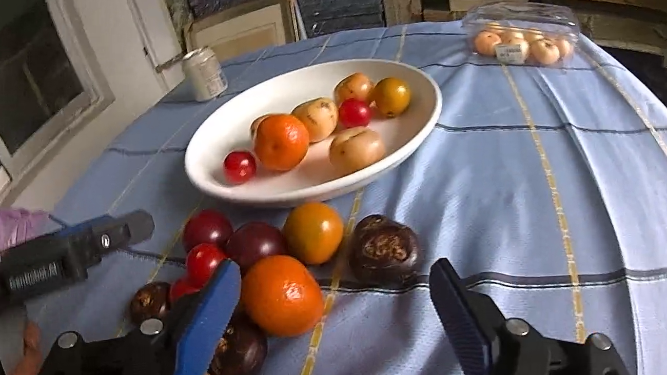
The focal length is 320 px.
true distance the drink can at [200, 64] to the white plate at [226, 131] = 21.3cm
true distance the orange at [282, 298] to the dark brown fruit at [385, 252] = 6.3cm
width of the dark brown fruit at [385, 252] in scene = 4.2cm
